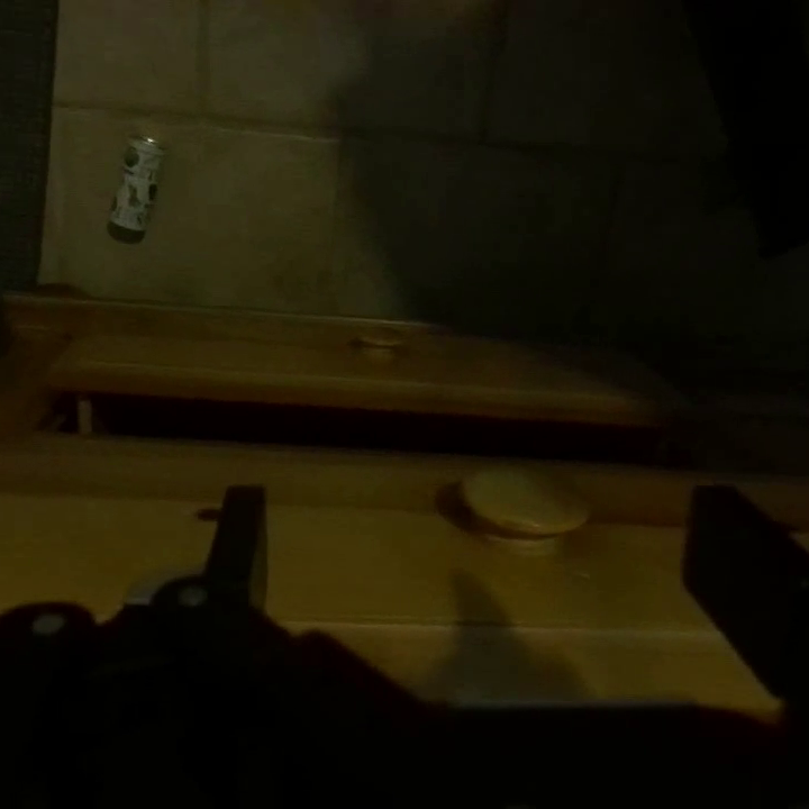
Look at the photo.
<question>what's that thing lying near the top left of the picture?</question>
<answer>it's a can with a dark and white pattern, lying on the tiles.</answer>
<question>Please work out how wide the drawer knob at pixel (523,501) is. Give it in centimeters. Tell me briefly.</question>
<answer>4.0 cm, roughly.</answer>
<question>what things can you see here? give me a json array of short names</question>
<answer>["can", "tiled floor", "wooden drawers", "round knobs", "black gripper"]</answer>
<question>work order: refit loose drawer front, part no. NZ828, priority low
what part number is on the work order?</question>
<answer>the part number is NZ828.</answer>
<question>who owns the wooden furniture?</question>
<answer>can't tell from a photo</answer>
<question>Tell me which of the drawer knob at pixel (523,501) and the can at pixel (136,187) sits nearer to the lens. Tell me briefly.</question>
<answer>Closer: the drawer knob</answer>
